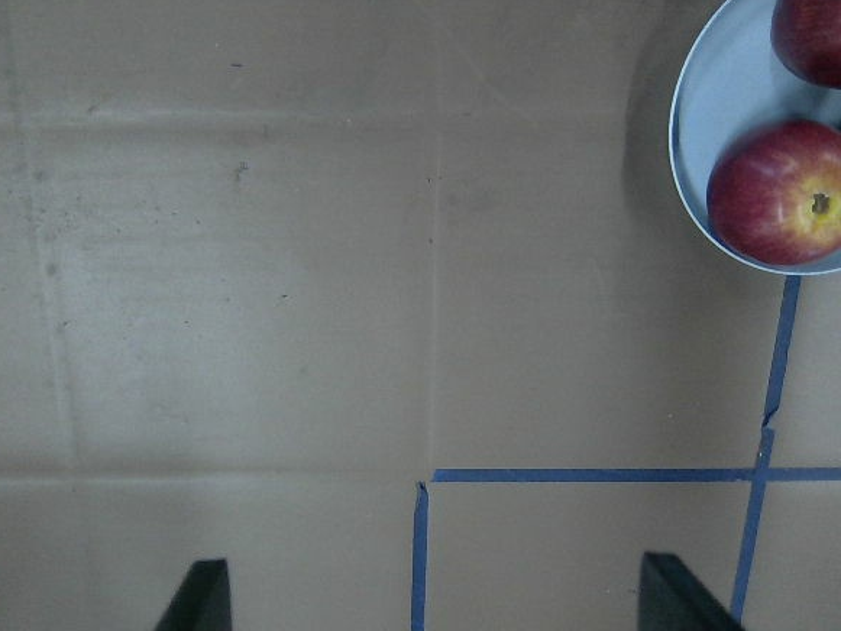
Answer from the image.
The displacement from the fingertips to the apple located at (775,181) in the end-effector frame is 19 centimetres to the right, 12 centimetres up and 20 centimetres forward.
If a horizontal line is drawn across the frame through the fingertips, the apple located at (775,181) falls above it.
